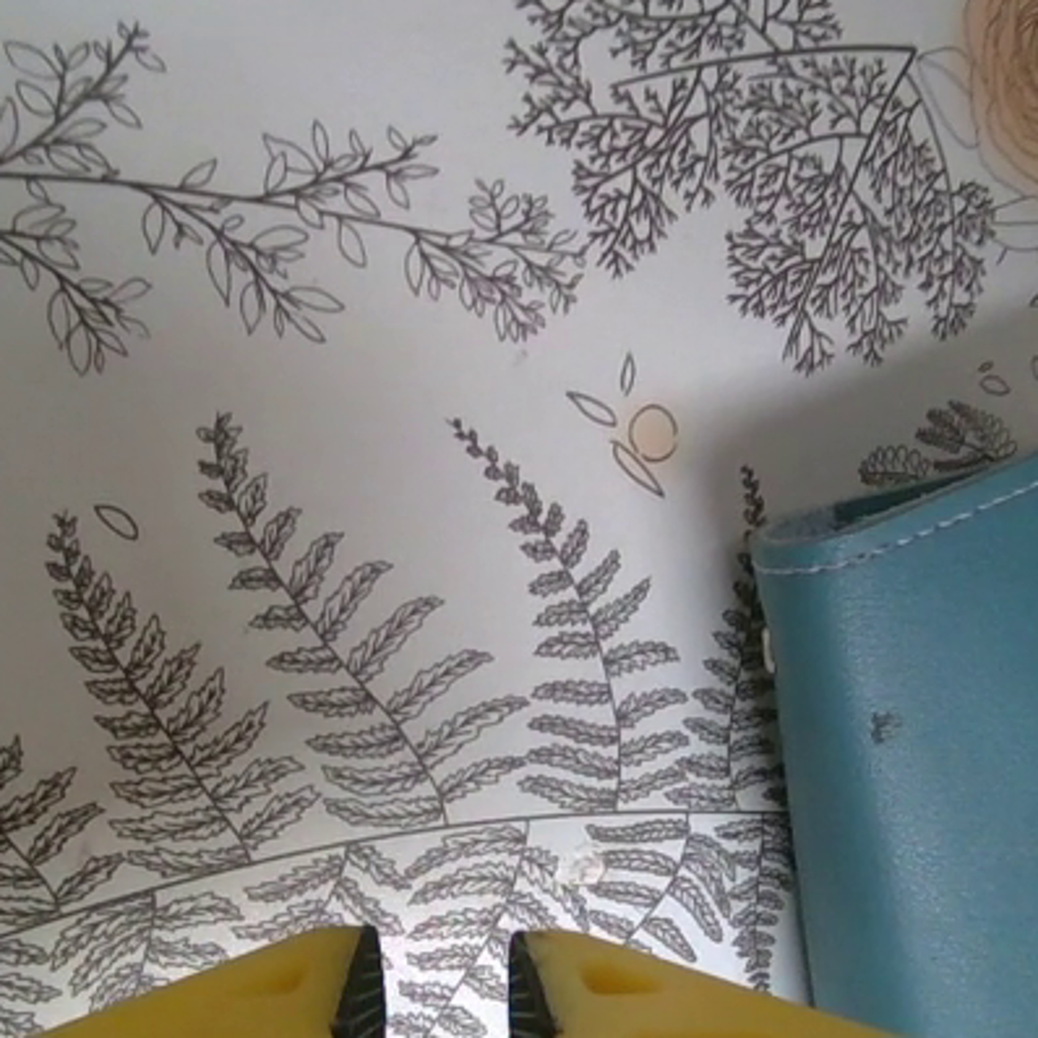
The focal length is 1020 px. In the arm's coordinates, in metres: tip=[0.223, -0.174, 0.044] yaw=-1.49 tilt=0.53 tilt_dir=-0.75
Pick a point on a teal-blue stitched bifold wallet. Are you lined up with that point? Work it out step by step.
Teal-blue stitched bifold wallet: pixel (1010, 645)
Spot straight below the gripper: (342, 860)
Error right in the image ≈ 0.077 m
Error up in the image ≈ 0.024 m
Image right, in the arm's axes = (cos(yaw), sin(yaw)) = (cos(-1.49), sin(-1.49)) = (0.081, -0.997)
Image up, in the arm's axes = (-sin(yaw), cos(yaw)) = (0.997, 0.081)
Move = error right × image right + error up × image up = 0.077 × (0.081, -0.997) + 0.024 × (0.997, 0.081) = (0.030, -0.075) m
New position = tip + move = (0.223, -0.174) + (0.030, -0.075) = (0.253, -0.249) m
Length of the move = √(0.030² + (-0.075)²) = 0.081 m
Lined up (within 0.02 m)? 0.081 ≥ 0.02, so no
